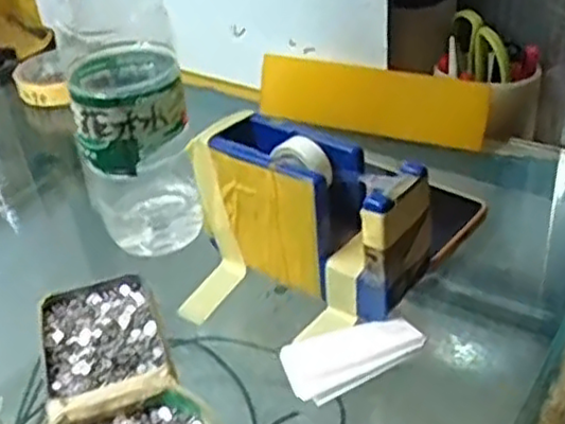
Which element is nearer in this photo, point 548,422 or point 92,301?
point 548,422

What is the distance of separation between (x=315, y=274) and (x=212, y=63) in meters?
0.331

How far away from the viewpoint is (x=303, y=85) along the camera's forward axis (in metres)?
0.602

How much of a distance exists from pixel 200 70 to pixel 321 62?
147 mm

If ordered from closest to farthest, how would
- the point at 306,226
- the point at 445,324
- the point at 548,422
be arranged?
1. the point at 548,422
2. the point at 306,226
3. the point at 445,324

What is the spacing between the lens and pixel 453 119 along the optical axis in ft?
1.800

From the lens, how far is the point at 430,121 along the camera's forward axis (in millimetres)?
555

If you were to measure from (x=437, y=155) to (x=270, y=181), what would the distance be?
215mm

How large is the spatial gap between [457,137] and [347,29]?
122 millimetres

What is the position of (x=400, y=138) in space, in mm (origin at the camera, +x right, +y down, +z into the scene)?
(91, -57, 573)

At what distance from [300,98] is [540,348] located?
28.4cm

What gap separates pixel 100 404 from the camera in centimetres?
34.9

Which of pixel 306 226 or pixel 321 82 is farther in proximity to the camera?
pixel 321 82

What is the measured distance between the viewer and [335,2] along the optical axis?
574mm

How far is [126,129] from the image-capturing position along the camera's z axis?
1.372 feet

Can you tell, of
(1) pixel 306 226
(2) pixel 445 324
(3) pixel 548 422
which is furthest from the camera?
(2) pixel 445 324

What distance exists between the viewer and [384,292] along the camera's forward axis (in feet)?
1.259

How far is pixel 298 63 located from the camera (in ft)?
1.977

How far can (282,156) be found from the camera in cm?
41.1

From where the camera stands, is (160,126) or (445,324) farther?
(445,324)

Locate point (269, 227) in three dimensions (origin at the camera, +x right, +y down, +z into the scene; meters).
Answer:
(-0.007, 0.009, 0.418)

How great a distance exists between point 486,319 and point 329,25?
0.281m

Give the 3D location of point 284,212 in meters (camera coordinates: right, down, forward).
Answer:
(0.001, 0.000, 0.405)
